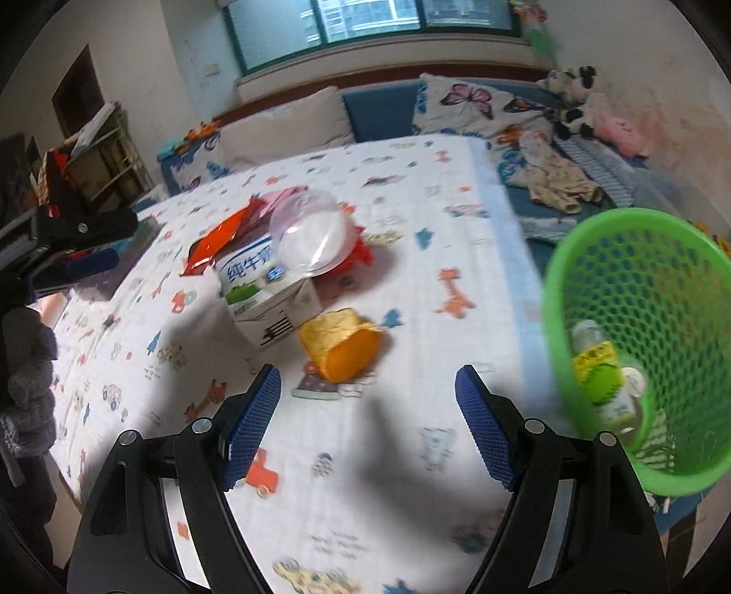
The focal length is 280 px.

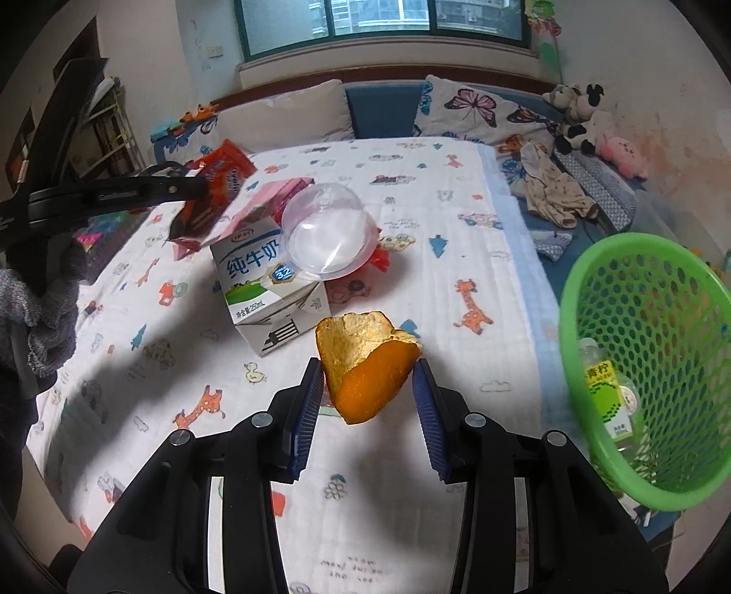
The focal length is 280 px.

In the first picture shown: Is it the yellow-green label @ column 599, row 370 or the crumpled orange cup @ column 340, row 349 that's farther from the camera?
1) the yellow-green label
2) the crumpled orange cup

1

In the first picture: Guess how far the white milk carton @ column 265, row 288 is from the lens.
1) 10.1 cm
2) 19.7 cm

2

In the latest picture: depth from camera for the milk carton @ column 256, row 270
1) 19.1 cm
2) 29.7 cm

1

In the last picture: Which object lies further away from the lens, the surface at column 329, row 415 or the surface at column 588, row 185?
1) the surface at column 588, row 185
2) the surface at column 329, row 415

1

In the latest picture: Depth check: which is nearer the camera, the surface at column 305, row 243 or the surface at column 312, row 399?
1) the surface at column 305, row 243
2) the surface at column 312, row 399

2

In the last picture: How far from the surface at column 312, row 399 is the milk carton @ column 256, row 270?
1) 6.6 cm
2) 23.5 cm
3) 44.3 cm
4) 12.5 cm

4

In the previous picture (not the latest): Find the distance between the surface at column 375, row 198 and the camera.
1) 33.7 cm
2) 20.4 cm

1

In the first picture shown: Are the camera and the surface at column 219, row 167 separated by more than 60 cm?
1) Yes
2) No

1

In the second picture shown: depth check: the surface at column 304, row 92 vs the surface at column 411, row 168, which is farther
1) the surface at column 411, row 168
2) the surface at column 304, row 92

2

